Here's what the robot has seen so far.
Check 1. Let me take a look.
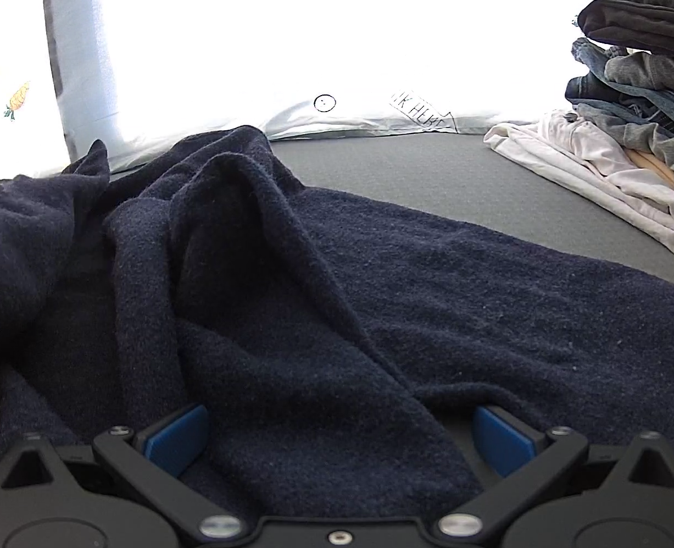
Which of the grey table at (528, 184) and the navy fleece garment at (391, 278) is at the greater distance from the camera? the grey table
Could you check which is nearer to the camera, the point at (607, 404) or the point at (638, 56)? the point at (607, 404)
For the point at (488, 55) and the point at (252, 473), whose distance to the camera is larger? the point at (488, 55)
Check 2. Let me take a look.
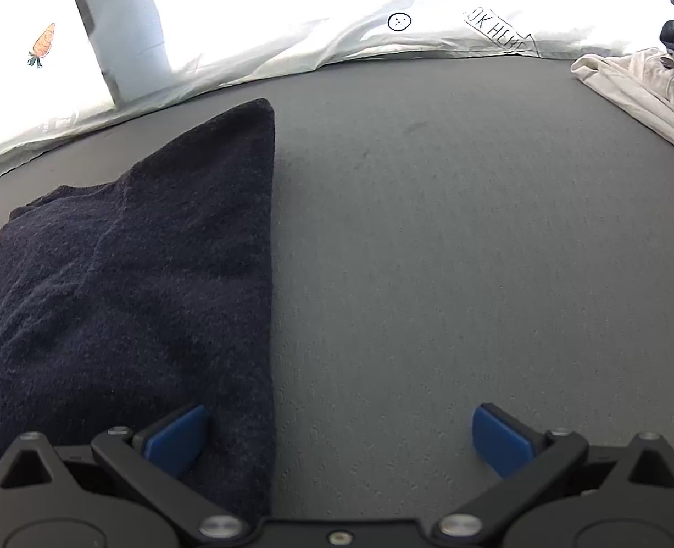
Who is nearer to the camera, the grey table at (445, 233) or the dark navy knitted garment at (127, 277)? the dark navy knitted garment
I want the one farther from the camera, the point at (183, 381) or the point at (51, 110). the point at (51, 110)
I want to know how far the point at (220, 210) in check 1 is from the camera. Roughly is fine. 19 cm
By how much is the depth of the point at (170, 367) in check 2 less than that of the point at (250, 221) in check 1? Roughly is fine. 4 cm
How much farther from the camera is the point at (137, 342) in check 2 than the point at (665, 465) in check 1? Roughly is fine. 10 cm
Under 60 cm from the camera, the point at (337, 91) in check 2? yes
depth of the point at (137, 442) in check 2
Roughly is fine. 9 cm
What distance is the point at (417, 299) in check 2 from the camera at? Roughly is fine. 19 cm
